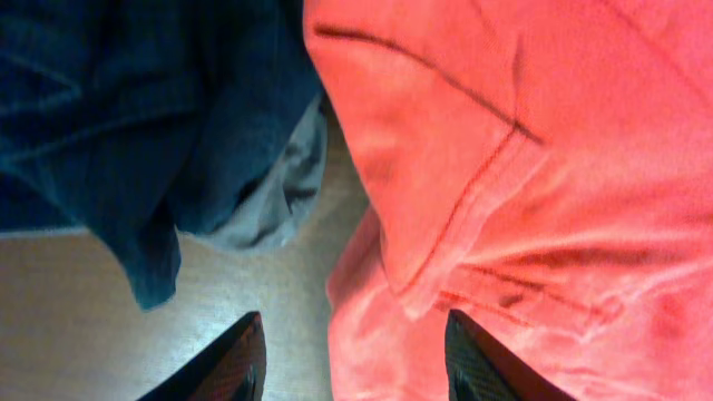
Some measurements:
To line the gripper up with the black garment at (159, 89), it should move 6 cm left and 5 cm up.
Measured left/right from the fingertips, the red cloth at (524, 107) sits 7 cm right.
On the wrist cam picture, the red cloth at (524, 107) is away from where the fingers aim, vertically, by 4 cm up.
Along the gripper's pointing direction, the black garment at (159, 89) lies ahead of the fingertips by 4 cm.
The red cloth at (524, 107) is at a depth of 14 cm.
